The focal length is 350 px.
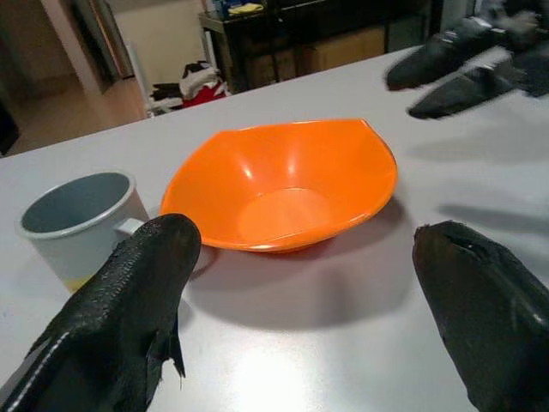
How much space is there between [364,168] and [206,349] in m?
0.191

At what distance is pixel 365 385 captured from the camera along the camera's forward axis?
0.610 feet

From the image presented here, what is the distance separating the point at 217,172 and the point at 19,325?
198 millimetres

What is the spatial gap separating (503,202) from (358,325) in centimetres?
16.9

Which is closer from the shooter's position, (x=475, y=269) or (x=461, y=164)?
(x=475, y=269)

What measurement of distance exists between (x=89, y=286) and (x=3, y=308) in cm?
29.0

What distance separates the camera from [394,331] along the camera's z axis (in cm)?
20.7

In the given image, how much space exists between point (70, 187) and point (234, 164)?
0.144m

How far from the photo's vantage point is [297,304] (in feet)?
0.776

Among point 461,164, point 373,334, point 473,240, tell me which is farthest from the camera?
point 461,164

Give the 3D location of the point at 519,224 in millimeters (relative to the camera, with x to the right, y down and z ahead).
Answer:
(180, 12, 259)

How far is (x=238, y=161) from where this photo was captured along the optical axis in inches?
13.74

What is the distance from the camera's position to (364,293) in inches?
9.21

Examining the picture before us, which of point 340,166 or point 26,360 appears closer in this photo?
point 26,360

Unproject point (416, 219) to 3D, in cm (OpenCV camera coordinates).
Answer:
(11.2, 0.9, 28.3)

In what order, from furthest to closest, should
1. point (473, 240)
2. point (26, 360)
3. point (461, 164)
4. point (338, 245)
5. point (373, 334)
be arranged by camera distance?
1. point (461, 164)
2. point (338, 245)
3. point (373, 334)
4. point (473, 240)
5. point (26, 360)

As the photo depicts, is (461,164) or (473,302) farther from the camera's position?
(461,164)

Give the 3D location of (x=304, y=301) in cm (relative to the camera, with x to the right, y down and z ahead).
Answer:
(1.8, 6.4, 23.7)

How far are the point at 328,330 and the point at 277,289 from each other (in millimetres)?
49

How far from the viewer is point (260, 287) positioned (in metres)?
0.254

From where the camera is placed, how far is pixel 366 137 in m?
0.311

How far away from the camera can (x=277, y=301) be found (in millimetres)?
241

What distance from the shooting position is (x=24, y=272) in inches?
12.16
